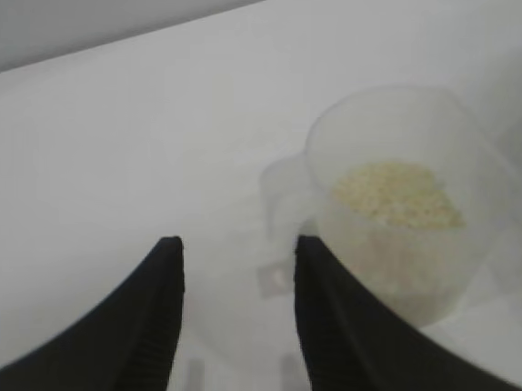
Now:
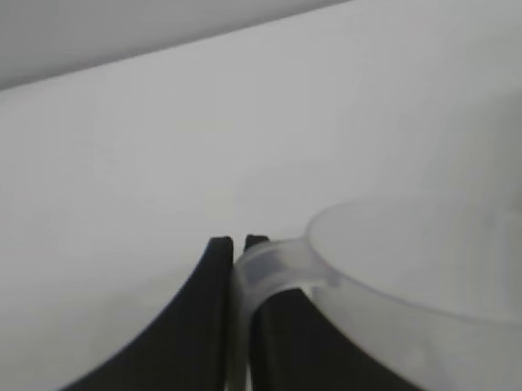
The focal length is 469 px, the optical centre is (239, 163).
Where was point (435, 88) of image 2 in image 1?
[448, 46]
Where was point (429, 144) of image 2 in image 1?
[434, 95]
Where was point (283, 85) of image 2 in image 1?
[309, 45]
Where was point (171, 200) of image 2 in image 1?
[207, 140]
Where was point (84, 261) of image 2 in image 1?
[137, 184]
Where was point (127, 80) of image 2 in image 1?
[175, 42]
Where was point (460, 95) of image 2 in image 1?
[471, 52]
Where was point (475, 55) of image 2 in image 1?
[492, 16]
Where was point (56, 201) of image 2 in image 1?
[116, 139]
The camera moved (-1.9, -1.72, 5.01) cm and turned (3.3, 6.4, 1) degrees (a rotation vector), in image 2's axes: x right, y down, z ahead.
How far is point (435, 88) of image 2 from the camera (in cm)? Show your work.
Same point in image 1: (448, 46)
Lens distortion: small
Without the rotation = (448, 46) rotated by (-3.3, -6.4, -1) degrees = (384, 76)
Parallax in x = 384 - 435 = -51 px
Pixels from centre = 384 - 239 = 145 px
Depth = (focal length · move right - pixels from centre · move ahead) / parallax = (469 · (-1.9) - 145 · 5.01) / (-51) = (-891.1 - 726.45) / (-51) = -1617.55 / (-51) = 31.7 cm
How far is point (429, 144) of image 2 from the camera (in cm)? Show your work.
Same point in image 1: (434, 95)
Lens distortion: small
Without the rotation = (434, 95) rotated by (-3.3, -6.4, -1) degrees = (373, 122)
Parallax in x = 373 - 429 = -56 px
Pixels from centre = 373 - 239 = 134 px
Depth = (focal length · move right - pixels from centre · move ahead) / parallax = (469 · (-1.9) - 134 · 5.01) / (-56) = (-891.1 - 671.34) / (-56) = -1562.44 / (-56) = 27.9 cm
